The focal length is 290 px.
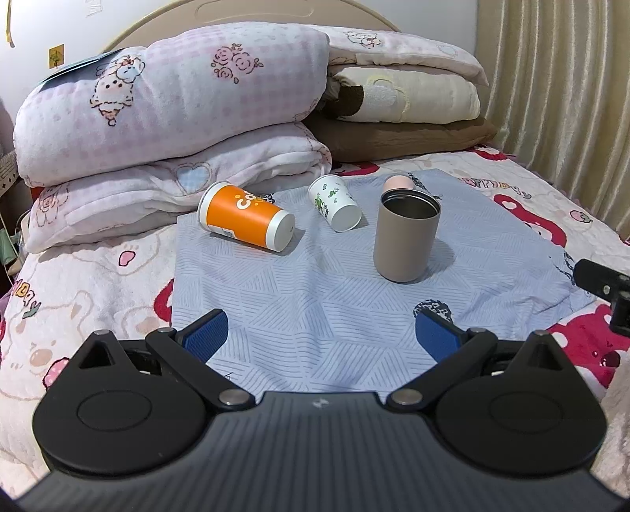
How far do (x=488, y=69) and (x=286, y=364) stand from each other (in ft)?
4.929

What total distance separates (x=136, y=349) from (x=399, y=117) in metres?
0.760

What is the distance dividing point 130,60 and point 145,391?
547mm

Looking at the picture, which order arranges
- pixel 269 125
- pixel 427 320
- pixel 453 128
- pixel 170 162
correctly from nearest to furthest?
pixel 427 320 < pixel 170 162 < pixel 269 125 < pixel 453 128

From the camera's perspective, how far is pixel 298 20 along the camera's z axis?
79.7 cm

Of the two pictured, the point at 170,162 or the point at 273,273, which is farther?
the point at 170,162

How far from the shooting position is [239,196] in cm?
41.8

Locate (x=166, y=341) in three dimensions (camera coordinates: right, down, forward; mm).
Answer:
(-50, 31, 84)

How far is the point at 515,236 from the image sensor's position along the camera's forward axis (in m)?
0.458

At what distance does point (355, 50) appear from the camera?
574mm

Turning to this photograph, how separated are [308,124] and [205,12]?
0.582 metres

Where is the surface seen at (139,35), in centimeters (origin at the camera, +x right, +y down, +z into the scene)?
(-59.9, -70.4, 64.8)

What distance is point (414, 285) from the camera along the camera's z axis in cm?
37.1

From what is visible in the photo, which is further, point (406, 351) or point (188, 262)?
point (188, 262)

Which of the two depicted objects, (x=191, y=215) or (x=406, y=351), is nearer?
(x=406, y=351)

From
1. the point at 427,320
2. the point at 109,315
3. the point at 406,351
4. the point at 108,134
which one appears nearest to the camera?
the point at 427,320

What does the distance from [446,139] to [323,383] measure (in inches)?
30.53

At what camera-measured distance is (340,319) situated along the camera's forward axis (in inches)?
12.92

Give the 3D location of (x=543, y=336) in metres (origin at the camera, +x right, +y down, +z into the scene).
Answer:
(0.079, 0.031, 0.077)

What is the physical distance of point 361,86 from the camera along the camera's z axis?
0.598 meters

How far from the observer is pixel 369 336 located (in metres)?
0.307

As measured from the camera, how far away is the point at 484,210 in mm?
527

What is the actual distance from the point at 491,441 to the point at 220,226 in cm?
42.5
